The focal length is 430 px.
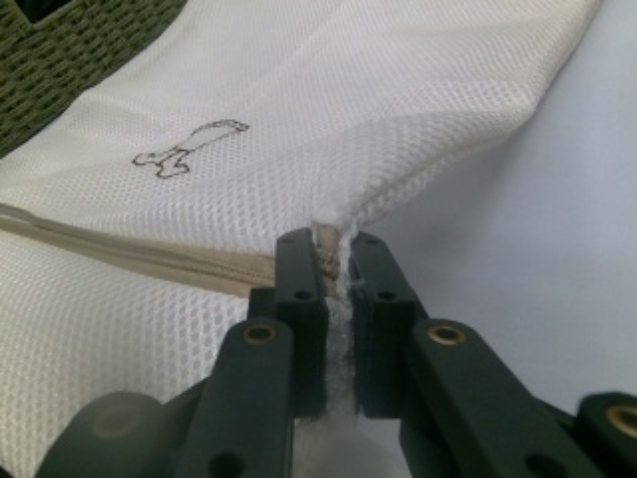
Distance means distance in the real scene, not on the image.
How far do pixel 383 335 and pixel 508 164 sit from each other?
199mm

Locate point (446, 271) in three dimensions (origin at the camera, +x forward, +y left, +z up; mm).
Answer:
(213, -61, -16)

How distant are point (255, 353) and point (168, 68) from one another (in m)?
0.416

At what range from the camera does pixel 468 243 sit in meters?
0.220

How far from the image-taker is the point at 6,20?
0.349 meters

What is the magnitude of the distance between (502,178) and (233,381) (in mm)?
218

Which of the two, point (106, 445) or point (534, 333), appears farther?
point (534, 333)

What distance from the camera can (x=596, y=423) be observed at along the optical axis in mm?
57

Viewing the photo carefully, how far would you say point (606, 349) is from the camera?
17.8 centimetres

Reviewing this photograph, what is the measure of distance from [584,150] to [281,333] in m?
0.232

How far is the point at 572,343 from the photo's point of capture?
18.1cm

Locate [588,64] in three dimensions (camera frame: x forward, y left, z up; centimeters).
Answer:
(28.3, -16.9, 11.0)

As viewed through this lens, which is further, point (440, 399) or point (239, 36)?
point (239, 36)

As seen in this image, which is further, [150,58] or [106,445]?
[150,58]

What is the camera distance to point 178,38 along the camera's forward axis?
45.4 centimetres

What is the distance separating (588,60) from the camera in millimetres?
285

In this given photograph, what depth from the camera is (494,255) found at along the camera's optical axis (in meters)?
0.213

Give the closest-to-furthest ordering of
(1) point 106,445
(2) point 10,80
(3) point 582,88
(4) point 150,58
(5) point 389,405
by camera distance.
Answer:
1. (1) point 106,445
2. (5) point 389,405
3. (3) point 582,88
4. (2) point 10,80
5. (4) point 150,58

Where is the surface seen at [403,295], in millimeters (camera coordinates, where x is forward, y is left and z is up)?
(82, -16, -11)

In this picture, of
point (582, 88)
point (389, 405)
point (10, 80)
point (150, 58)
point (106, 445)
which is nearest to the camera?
point (106, 445)

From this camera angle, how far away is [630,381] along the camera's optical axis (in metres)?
0.170

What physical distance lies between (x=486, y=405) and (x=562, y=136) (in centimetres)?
23.7

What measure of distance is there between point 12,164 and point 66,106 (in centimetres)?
8.4
